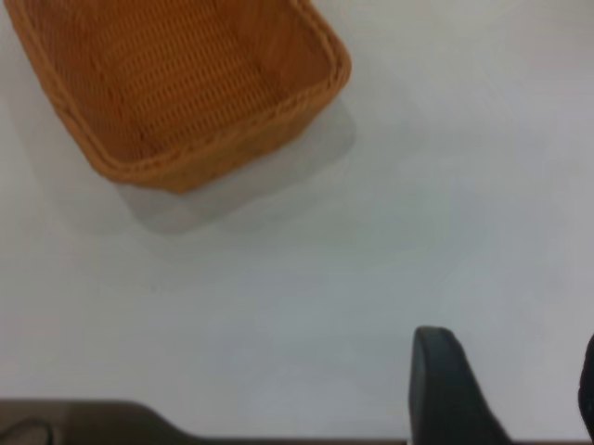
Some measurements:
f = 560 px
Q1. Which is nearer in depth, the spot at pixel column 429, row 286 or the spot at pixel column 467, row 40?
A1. The spot at pixel column 429, row 286

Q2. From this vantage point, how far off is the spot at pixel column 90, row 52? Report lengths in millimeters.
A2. 501 millimeters

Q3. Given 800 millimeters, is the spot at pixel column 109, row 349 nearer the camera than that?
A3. Yep

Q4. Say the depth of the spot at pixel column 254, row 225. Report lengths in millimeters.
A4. 446 millimeters

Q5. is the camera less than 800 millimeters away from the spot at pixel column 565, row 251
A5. Yep

